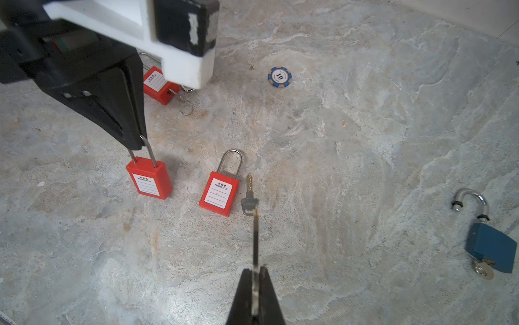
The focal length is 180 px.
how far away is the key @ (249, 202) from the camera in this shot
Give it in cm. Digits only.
24.8
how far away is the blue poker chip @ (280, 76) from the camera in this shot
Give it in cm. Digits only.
30.9
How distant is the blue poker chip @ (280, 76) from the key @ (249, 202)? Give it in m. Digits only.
0.208
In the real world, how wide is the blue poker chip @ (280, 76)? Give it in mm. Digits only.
41
